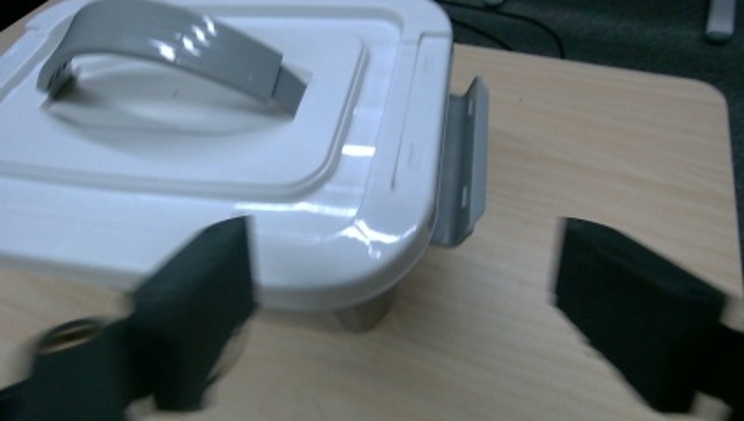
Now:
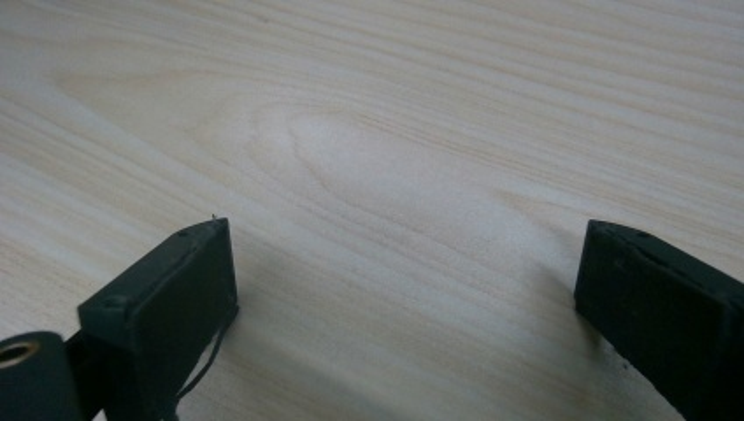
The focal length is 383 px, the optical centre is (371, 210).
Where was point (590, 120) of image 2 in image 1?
[495, 381]
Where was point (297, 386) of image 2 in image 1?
out of view
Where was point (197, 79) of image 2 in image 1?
[261, 357]
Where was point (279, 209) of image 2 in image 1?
out of view
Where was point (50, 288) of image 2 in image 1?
out of view
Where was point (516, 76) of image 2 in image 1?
[451, 345]
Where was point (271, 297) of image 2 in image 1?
out of view
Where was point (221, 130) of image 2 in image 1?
[278, 398]
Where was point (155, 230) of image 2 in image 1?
out of view
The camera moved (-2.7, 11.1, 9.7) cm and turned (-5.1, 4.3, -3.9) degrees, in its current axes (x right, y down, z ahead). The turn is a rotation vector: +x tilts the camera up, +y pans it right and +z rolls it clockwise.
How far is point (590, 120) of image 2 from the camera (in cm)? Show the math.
In image 1: (495, 381)
Lens distortion: small
Without the rotation = (495, 381) rotated by (5.1, -4.3, 3.9) degrees = (450, 345)
Shift in y = 345 - 120 = 225 px
Pixels from centre = 345 - 210 = 135 px
Depth = (focal length · move down - pixels from centre · move ahead) / shift = (383 · 11.1 - 135 · 9.7) / 225 = (4251.3 - 1309.5) / 225 = 2941.8 / 225 = 13.1 cm
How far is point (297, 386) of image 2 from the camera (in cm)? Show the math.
In image 1: out of view, so can't triangulate
Depth ≈ 9.1 cm
